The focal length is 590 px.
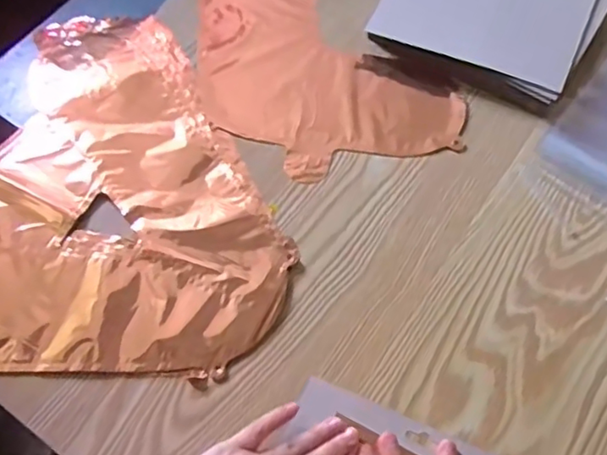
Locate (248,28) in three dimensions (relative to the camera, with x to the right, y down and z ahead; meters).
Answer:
(-0.060, -0.209, 0.643)

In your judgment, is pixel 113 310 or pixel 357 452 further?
pixel 113 310

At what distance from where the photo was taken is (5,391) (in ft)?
1.457

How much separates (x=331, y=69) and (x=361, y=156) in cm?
11.2

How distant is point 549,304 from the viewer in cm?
49.2

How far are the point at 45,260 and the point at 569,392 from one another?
0.445m

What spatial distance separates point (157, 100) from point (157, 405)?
0.305 meters

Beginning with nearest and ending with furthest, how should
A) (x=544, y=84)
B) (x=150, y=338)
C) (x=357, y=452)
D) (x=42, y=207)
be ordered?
(x=357, y=452) → (x=150, y=338) → (x=42, y=207) → (x=544, y=84)

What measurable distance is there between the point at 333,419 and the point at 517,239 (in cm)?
22.8

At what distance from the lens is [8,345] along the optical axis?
0.463m

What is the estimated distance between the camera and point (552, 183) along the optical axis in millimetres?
549

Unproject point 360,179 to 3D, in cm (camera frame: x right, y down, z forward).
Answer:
(5.1, -4.2, 55.2)

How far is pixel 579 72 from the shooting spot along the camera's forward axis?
1.967 feet

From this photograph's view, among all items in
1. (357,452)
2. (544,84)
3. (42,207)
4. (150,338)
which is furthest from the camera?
(544,84)

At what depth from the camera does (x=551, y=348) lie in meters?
0.473

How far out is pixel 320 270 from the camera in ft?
1.660

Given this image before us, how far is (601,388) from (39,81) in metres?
0.576

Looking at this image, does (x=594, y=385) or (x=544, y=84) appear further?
(x=544, y=84)

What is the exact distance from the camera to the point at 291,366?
0.461 m

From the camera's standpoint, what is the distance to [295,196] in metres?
0.541

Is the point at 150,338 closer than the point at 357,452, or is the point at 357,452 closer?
the point at 357,452

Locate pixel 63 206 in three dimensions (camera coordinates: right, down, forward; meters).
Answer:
(-0.220, -0.018, 0.526)

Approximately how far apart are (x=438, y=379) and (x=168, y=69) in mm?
400
